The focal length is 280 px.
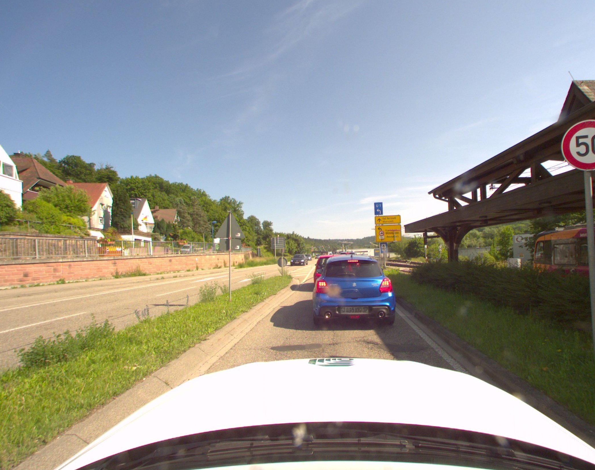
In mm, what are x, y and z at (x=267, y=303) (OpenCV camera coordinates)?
(-835, 2008, 8195)

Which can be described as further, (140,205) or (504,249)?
(140,205)

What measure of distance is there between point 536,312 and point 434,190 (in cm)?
857

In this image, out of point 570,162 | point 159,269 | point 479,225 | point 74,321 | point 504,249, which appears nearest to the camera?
point 570,162

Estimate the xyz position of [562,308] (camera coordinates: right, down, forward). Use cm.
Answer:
(450, 123, 416)

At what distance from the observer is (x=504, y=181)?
878cm

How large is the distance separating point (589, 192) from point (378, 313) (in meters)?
5.11

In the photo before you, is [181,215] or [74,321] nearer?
[74,321]

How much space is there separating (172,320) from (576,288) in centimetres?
726

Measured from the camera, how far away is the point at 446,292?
8.64 m

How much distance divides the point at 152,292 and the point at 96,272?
7.84m

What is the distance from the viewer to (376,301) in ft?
17.3

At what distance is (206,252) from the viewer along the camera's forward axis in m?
28.7

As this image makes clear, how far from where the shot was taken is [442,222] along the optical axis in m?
10.2

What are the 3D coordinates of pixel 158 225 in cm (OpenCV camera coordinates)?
(-2894, -176, 6277)

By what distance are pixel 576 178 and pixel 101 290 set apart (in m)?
16.6

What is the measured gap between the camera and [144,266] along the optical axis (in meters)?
21.0

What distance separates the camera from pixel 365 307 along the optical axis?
533 cm

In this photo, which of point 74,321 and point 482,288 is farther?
point 74,321

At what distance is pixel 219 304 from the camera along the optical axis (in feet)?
25.1

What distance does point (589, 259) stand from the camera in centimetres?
1516

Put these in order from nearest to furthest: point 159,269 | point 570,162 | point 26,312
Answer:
point 570,162
point 26,312
point 159,269

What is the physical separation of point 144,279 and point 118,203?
1819 inches
